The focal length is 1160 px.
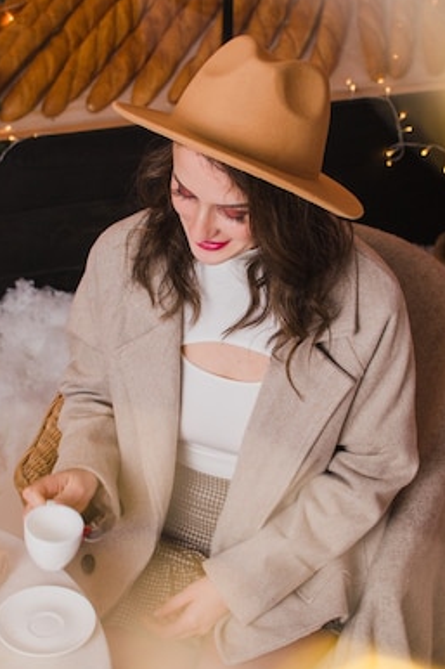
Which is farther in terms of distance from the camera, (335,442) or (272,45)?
(272,45)

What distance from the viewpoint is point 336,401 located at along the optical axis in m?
1.53

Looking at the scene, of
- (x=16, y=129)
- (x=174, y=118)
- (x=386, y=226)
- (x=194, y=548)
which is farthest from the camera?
(x=386, y=226)

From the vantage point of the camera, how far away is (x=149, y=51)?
283cm

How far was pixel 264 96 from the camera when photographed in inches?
53.9

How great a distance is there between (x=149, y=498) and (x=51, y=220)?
4.83 feet

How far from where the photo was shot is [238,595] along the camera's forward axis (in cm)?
155

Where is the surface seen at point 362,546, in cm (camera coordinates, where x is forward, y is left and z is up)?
(162, -20, -30)

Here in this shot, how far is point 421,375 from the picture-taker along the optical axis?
161cm

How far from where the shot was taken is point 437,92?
10.1ft

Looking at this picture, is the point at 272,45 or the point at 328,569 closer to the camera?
the point at 328,569

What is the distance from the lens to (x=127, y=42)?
2803 millimetres

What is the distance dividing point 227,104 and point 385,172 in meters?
1.90

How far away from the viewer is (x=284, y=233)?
1447mm

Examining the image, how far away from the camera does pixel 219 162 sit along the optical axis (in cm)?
140

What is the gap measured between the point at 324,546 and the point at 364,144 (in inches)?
70.3

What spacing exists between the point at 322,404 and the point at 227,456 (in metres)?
0.19

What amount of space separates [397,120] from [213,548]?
1.80 m

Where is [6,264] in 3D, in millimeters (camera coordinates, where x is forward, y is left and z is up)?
(2990, 555, 179)

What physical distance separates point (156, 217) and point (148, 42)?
1346mm

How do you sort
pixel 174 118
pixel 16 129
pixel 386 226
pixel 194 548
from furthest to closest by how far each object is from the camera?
pixel 386 226 → pixel 16 129 → pixel 194 548 → pixel 174 118

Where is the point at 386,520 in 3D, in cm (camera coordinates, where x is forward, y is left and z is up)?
(161, -23, -26)

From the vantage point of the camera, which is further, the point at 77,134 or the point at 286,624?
the point at 77,134
